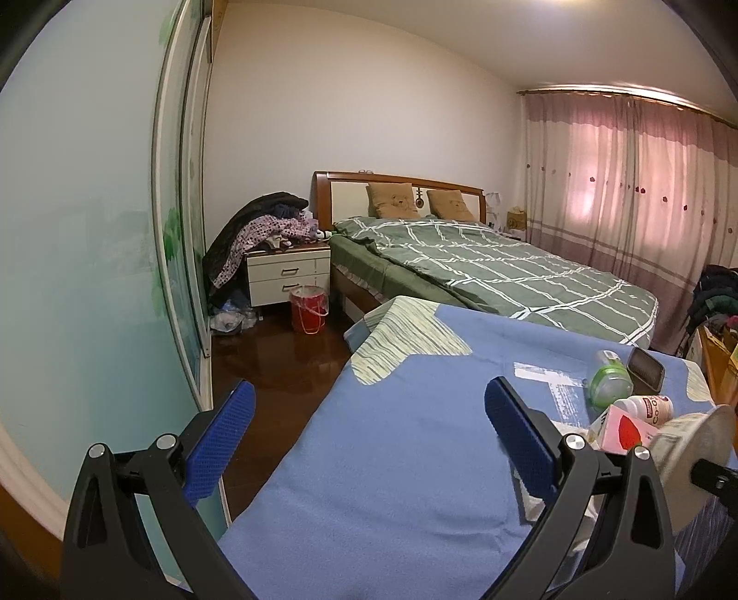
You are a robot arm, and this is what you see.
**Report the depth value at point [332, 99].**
~6.1 ft.

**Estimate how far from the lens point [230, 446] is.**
~0.3 ft.

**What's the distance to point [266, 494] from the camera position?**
~0.5 ft.

